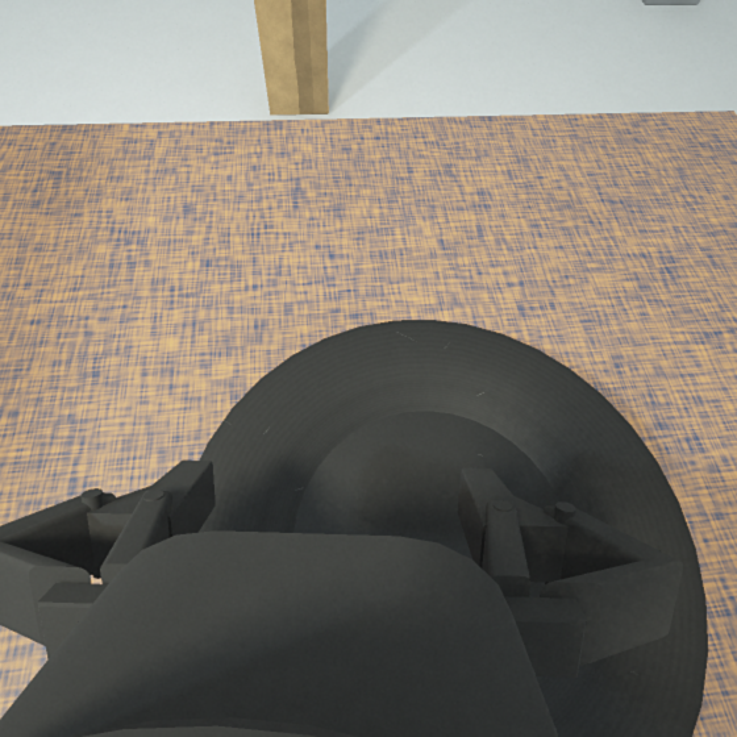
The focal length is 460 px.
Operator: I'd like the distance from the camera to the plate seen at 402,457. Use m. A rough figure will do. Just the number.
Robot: 0.20
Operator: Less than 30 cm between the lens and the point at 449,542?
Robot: yep
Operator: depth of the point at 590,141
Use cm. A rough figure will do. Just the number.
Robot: 31
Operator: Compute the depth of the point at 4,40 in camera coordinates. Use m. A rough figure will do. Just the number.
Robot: 1.67
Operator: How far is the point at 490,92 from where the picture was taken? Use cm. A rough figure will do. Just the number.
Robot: 168
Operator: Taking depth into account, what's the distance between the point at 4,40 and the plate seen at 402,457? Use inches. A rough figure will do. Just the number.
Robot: 92
